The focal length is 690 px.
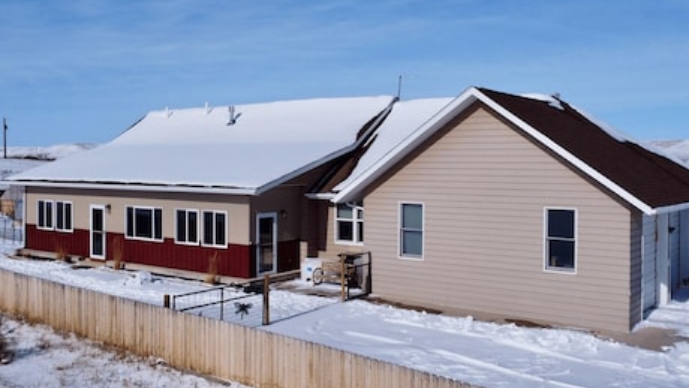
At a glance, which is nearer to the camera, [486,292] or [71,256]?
[486,292]

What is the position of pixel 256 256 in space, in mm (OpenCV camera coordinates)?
(-2754, 1979, 21752)

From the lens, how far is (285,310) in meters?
17.5

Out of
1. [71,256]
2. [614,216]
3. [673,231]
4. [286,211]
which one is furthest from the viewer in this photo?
[71,256]

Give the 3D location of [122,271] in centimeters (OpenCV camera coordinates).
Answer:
(-778, 272, 2430)

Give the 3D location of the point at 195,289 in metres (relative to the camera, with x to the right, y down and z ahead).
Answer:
(-4.49, 2.89, 20.90)

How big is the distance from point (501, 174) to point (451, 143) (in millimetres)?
1575

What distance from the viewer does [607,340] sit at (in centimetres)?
1432

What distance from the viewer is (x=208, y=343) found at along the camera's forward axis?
13011 millimetres

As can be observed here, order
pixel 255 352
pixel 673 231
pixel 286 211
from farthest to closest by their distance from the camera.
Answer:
pixel 286 211 → pixel 673 231 → pixel 255 352

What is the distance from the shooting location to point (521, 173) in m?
16.4

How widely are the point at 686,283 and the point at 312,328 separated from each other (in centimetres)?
1202

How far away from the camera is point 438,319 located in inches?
641

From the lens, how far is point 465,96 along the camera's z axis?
54.8ft

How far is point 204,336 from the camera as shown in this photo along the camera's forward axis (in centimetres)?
1308

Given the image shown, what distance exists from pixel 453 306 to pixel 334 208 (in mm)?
6501

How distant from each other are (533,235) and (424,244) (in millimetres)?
3027

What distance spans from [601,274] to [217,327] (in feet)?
28.0

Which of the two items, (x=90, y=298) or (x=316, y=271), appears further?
(x=316, y=271)

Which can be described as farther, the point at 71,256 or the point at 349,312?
the point at 71,256

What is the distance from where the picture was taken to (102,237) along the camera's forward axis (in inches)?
1017

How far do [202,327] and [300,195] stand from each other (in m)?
10.4

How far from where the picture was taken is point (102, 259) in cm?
2574
